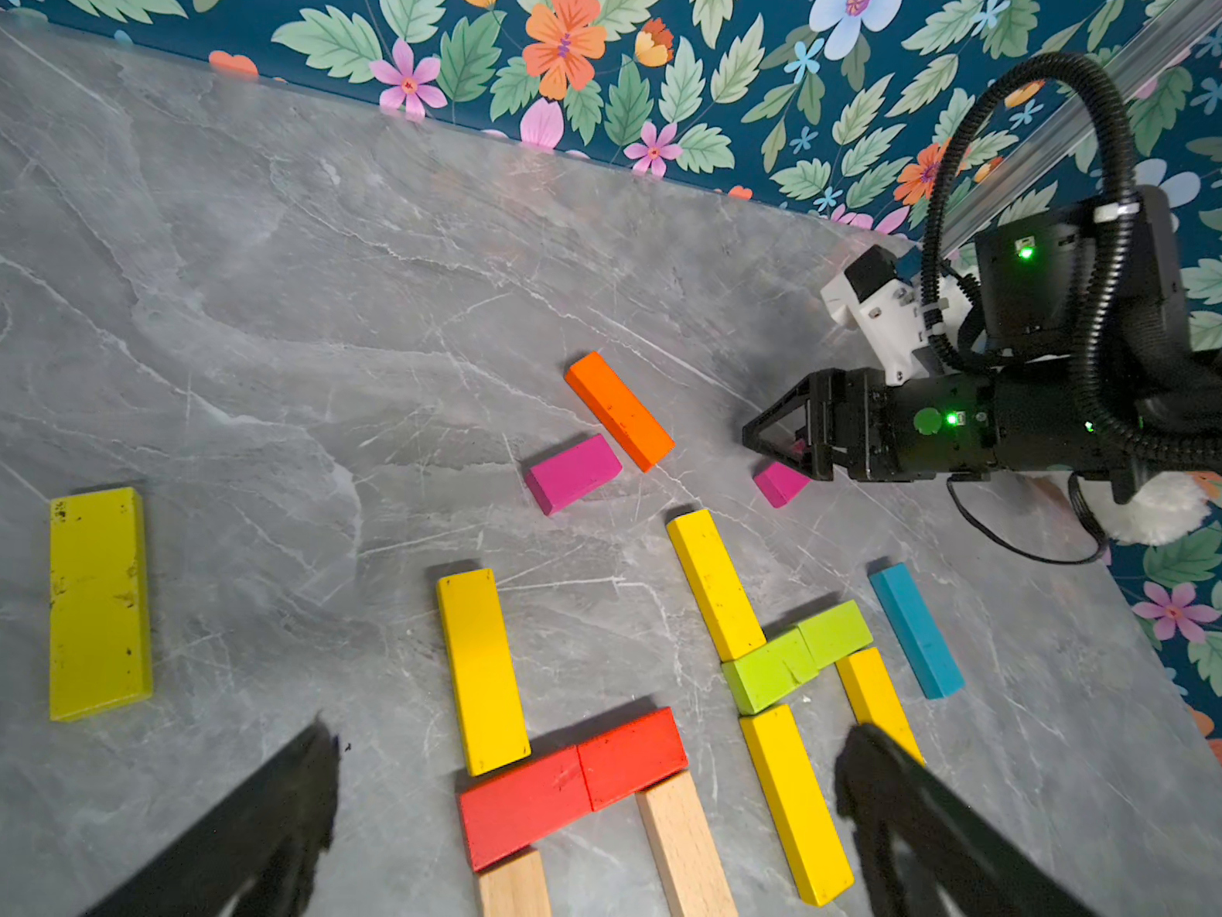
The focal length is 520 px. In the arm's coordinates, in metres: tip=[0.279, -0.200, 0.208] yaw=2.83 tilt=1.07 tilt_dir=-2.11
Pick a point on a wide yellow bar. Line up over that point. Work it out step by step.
Wide yellow bar: at (97, 532)
Where the gripper would land: (446, 782)
Gap right in the picture ≈ -0.167 m
Gap up in the picture ≈ 0.087 m
Picture right, in the arm's axes = (cos(yaw), sin(yaw)) = (cos(2.83), sin(2.83)) = (-0.952, 0.307)
Picture up, in the arm's axes = (-sin(yaw), cos(yaw)) = (-0.307, -0.952)
Move = gap right × picture right + gap up × picture up = -0.167 × (-0.952, 0.307) + 0.087 × (-0.307, -0.952) = (0.132, -0.134) m
Target = tip + move = (0.279, -0.200) + (0.132, -0.134) = (0.411, -0.334) m
Distance to move = √(0.132² + (-0.134)²) = 0.188 m
Lined up already (within 0.02 m)? 0.188 ≥ 0.02, so no
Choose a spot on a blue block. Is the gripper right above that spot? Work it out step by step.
Blue block: at (901, 599)
Where the gripper would land: (446, 782)
Gap right in the picture ≈ 0.319 m
Gap up in the picture ≈ 0.114 m
Picture right, in the arm's axes = (cos(yaw), sin(yaw)) = (cos(2.83), sin(2.83)) = (-0.952, 0.307)
Picture up, in the arm's axes = (-sin(yaw), cos(yaw)) = (-0.307, -0.952)
Move = gap right × picture right + gap up × picture up = 0.319 × (-0.952, 0.307) + 0.114 × (-0.307, -0.952) = (-0.339, -0.011) m
Target = tip + move = (0.279, -0.200) + (-0.339, -0.011) = (-0.060, -0.211) m
Distance to move = √((-0.339)² + (-0.011)²) = 0.339 m
Lined up (within 0.02 m)? 0.339 ≥ 0.02, so no
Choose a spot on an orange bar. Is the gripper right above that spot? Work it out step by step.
Orange bar: at (592, 377)
Where the gripper would land: (446, 782)
Gap right in the picture ≈ 0.063 m
Gap up in the picture ≈ 0.237 m
Picture right, in the arm's axes = (cos(yaw), sin(yaw)) = (cos(2.83), sin(2.83)) = (-0.952, 0.307)
Picture up, in the arm's axes = (-sin(yaw), cos(yaw)) = (-0.307, -0.952)
Move = gap right × picture right + gap up × picture up = 0.063 × (-0.952, 0.307) + 0.237 × (-0.307, -0.952) = (-0.133, -0.206) m
Target = tip + move = (0.279, -0.200) + (-0.133, -0.206) = (0.146, -0.406) m
Distance to move = √((-0.133)² + (-0.206)²) = 0.245 m
Lined up (within 0.02 m)? 0.245 ≥ 0.02, so no
